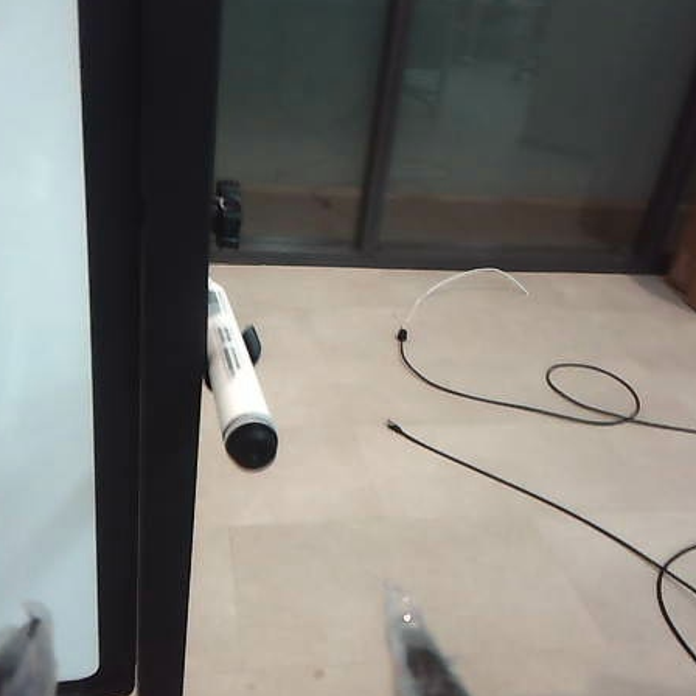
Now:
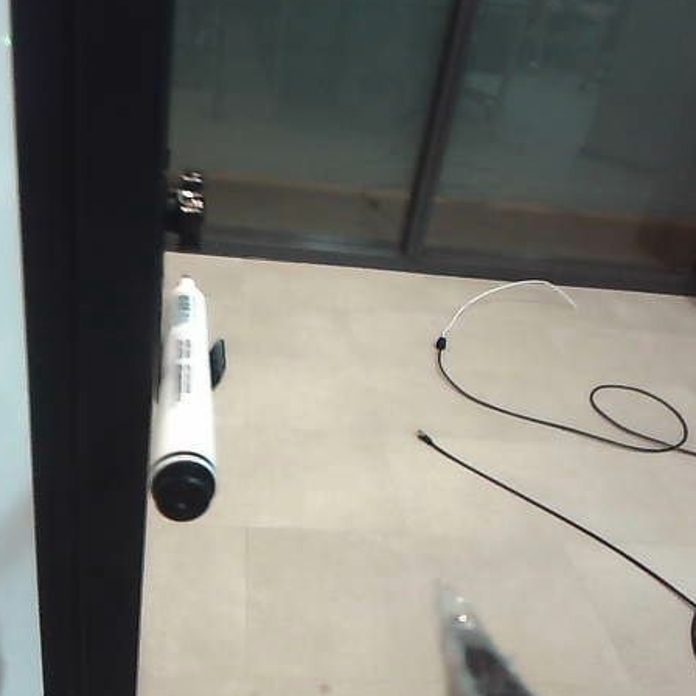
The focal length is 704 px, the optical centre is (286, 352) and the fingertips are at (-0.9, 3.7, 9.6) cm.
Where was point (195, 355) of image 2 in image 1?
[234, 339]
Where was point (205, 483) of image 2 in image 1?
[271, 440]
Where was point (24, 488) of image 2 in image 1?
[85, 473]
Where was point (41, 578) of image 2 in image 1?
[98, 555]
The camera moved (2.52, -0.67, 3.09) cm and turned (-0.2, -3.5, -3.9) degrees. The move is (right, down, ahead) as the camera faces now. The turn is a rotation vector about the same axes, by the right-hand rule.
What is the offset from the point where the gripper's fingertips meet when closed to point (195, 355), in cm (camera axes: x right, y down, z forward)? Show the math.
Match in image 1: (234, 339)
Lens distortion: small
Corrected for the turn = (234, 339) rotated by (0.2, 3.5, 3.9) degrees = (278, 335)
Shift in x = 278 - 195 = 83 px
Pixels from centre = 278 - 286 = -8 px
Depth = (focal length · move right - pixels from centre · move ahead) / shift = (704 · 2.52 - (-8) · 3.09) / 83 = (1774.08 - (-24.72)) / 83 = 1798.8 / 83 = 21.7 cm
Right of the camera = (x - centre x) · depth / focal length = (195 - 286) · 21.7 / 704 = -2.8 cm
Down from the camera = (y - centre y) · depth / focal length = (355 - 352) · 21.7 / 704 = 0.1 cm
Offset = (right, down, depth) - fingertips = (-2.8, 0.1, 21.7) - (-0.9, 3.7, 9.6) = (-1.9, -3.6, 12.1) cm
Between the fingers? no
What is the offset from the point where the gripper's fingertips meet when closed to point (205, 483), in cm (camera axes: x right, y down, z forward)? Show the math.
Match in image 1: (271, 440)
Lens distortion: small
Corrected for the turn = (271, 440) rotated by (0.2, 3.5, 3.9) degrees = (308, 438)
Shift in x = 308 - 205 = 103 px
Pixels from centre = 308 - 286 = 22 px
Depth = (focal length · move right - pixels from centre · move ahead) / shift = (704 · 2.52 - 22 · 3.09) / 103 = (1774.08 - 67.98) / 103 = 1706.1 / 103 = 16.6 cm
Right of the camera = (x - centre x) · depth / focal length = (205 - 286) · 16.6 / 704 = -1.9 cm
Down from the camera = (y - centre y) · depth / focal length = (483 - 352) · 16.6 / 704 = 3.1 cm
Offset = (right, down, depth) - fingertips = (-1.9, 3.1, 16.6) - (-0.9, 3.7, 9.6) = (-1.0, -0.6, 7.0) cm
Between the fingers? no
